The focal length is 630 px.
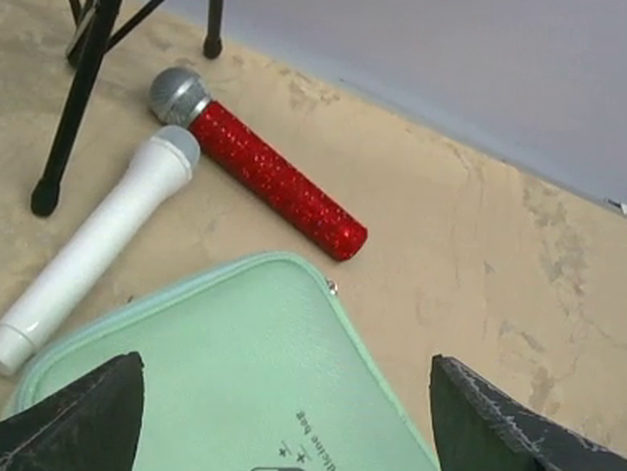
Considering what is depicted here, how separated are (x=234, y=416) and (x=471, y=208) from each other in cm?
47.1

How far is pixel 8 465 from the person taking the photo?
0.083 meters

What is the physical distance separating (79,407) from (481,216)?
0.685 metres

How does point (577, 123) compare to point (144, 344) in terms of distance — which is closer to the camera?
point (144, 344)

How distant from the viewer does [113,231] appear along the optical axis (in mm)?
449

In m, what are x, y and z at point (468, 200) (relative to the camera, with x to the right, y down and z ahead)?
(0.184, -0.041, 0.750)

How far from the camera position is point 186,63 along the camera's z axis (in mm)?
616

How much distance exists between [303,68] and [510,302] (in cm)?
34.8

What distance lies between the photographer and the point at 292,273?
1.421 feet

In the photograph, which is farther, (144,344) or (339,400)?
(339,400)

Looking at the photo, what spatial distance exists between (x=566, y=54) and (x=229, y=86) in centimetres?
39.4

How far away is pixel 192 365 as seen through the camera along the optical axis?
36.1 cm

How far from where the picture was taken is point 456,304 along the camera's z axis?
0.651 m

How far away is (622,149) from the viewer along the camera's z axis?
2.848ft

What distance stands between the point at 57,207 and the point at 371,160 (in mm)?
341

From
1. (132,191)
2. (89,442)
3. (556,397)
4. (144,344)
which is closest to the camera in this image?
(89,442)

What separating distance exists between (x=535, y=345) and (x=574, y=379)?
6.2cm

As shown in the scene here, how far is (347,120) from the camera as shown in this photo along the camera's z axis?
2.309ft

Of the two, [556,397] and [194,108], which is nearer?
[194,108]

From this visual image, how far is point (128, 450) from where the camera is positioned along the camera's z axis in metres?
0.133

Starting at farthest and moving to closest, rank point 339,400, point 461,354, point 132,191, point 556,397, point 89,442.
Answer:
point 556,397 → point 461,354 → point 132,191 → point 339,400 → point 89,442

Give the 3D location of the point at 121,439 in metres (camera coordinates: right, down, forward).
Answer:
(-0.040, 0.043, 0.129)

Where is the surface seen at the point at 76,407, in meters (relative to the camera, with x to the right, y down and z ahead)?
(-0.041, 0.030, 0.107)
